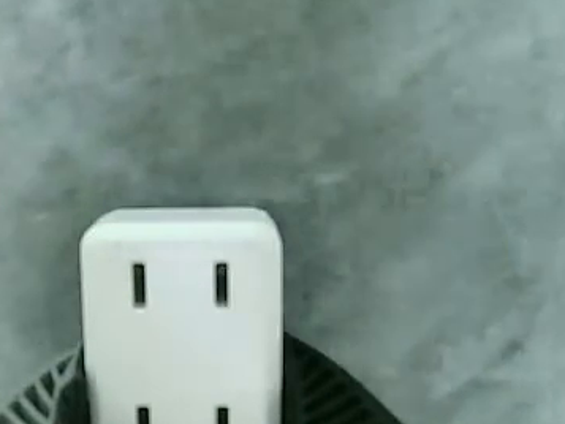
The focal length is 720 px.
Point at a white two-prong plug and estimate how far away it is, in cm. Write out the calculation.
Position in the image: (182, 283)
Edge pixels: (89, 382), (280, 382)
Size in pixels = 280 − 89 = 191 px
True size ≈ 2.7 cm
Depth = focal length × true size / size in pixels = 720 × 2.7 / 191 = 10.2 cm
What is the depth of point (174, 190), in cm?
10.3
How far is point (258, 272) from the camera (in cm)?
9.6
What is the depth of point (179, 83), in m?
0.098
